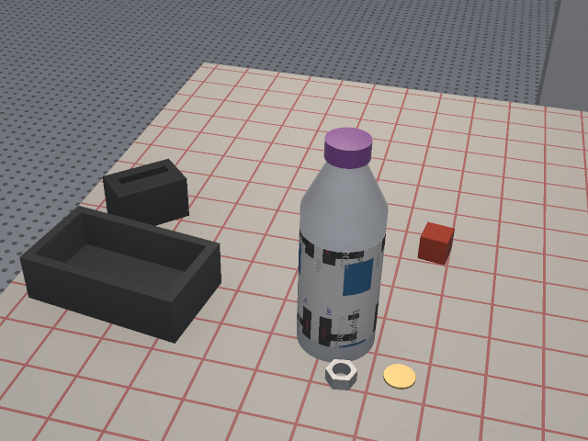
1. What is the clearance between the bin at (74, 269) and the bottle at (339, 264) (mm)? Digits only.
76
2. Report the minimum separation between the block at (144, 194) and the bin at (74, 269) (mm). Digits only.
23
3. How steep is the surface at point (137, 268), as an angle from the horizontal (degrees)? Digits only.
0
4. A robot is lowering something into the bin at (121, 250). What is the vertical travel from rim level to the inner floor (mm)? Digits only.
32
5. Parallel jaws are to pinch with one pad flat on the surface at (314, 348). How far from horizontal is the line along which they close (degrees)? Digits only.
0
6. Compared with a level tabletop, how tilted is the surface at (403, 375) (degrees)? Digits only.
0
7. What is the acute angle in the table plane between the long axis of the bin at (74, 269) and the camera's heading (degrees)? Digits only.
69
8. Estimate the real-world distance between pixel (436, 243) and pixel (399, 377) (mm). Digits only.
141
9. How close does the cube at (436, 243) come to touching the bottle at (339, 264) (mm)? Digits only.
90
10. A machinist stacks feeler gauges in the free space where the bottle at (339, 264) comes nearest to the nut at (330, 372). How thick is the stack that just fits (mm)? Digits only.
7
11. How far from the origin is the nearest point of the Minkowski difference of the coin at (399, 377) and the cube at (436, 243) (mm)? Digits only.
126
